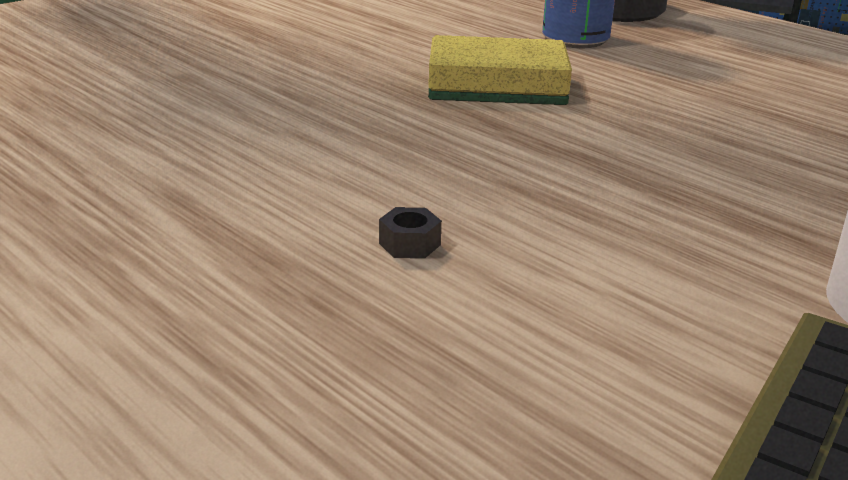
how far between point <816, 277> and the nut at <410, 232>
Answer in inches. About 7.4 in apart.
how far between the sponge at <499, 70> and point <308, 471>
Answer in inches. About 14.1 in apart.
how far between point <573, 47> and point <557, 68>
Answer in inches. About 5.0 in apart.
